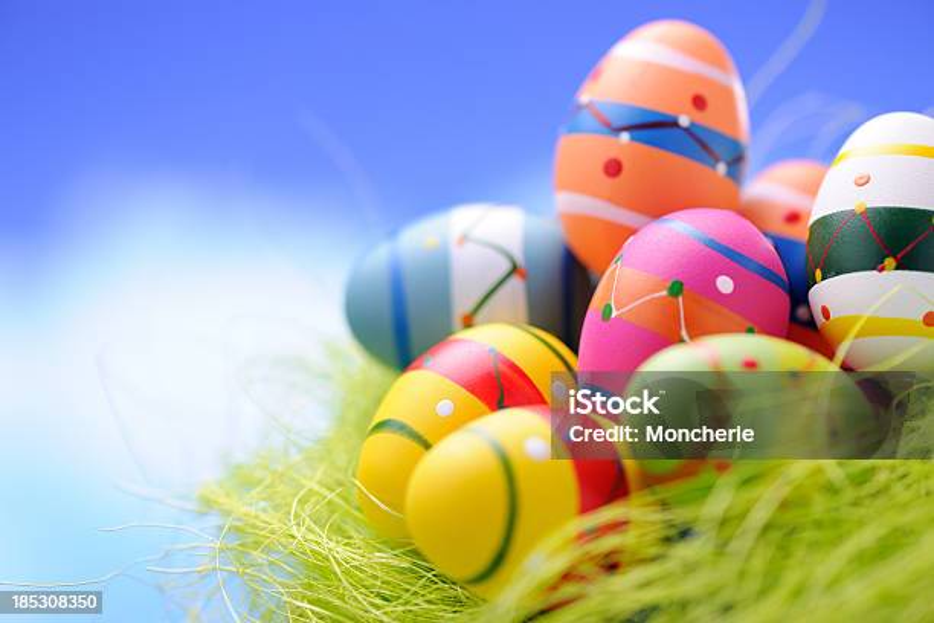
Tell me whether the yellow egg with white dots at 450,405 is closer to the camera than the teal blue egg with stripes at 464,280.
Yes

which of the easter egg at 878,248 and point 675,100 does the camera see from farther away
Point 675,100

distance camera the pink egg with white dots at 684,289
About 30.5 cm

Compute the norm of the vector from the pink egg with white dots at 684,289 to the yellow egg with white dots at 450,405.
About 5.6 cm

